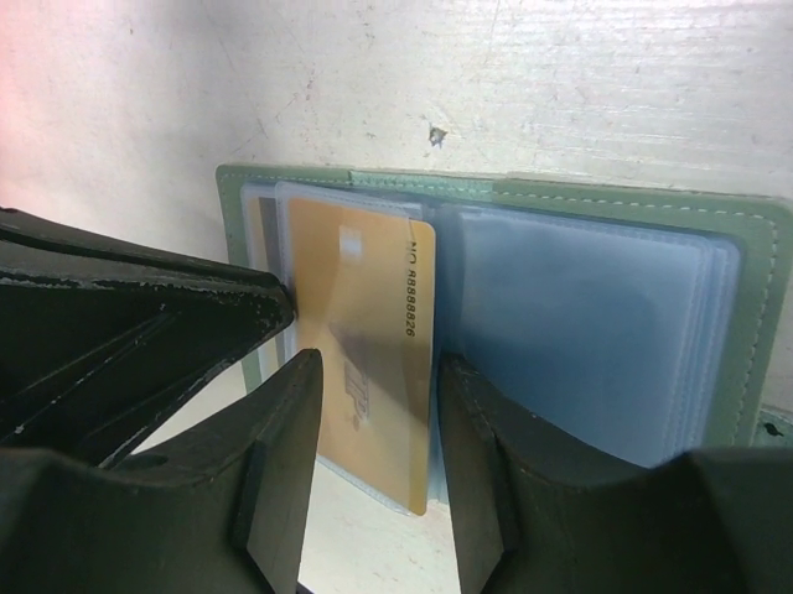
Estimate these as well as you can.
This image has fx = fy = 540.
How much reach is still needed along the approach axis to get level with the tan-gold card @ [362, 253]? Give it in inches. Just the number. 0.8
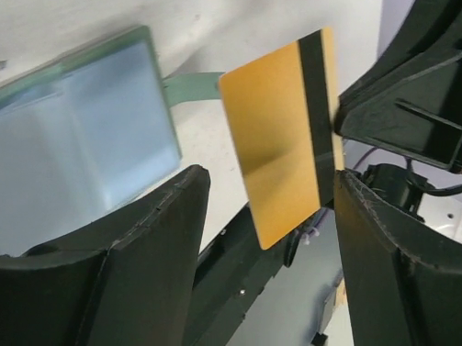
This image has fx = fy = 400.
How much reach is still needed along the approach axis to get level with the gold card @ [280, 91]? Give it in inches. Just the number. 0.9
